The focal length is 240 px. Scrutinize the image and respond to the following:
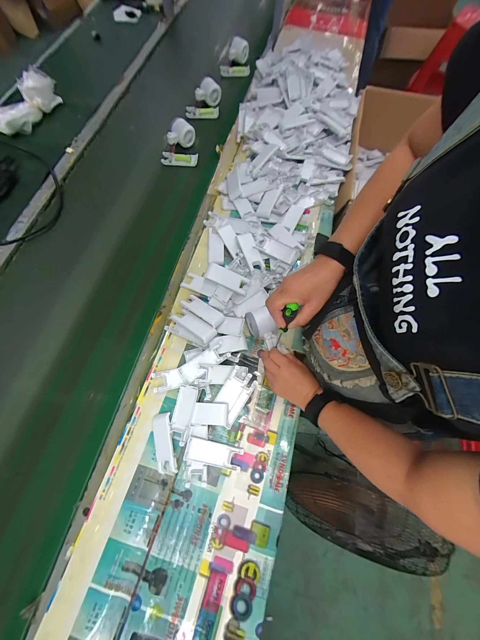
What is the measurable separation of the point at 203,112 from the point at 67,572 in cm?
115.1

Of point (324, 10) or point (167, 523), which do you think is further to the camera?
point (324, 10)

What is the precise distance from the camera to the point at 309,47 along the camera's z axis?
86.7cm

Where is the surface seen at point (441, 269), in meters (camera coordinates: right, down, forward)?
(0.149, -0.038, 0.176)

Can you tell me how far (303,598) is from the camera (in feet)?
3.074

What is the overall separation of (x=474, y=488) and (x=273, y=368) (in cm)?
27.5

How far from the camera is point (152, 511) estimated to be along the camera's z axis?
42.5cm

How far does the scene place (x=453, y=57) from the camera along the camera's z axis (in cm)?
23.3

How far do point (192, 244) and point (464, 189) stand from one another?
528 mm

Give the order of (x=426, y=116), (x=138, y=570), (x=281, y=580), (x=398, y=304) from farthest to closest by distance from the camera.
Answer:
(x=281, y=580) > (x=138, y=570) > (x=426, y=116) > (x=398, y=304)

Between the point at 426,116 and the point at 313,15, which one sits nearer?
the point at 426,116

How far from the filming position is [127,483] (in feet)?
1.437

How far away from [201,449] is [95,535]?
222 mm

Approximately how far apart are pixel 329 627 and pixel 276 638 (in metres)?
0.211

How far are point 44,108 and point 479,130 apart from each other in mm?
1064

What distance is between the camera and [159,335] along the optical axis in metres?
0.532

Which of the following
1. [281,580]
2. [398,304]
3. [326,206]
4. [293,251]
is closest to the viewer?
[398,304]

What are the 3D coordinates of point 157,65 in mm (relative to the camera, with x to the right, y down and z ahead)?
(-290, -895, 836)

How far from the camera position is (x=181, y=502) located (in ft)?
1.411

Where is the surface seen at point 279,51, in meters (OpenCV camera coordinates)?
(0.139, -0.938, 0.831)

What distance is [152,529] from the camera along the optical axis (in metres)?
0.418

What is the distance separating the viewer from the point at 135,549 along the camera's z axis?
0.408 metres
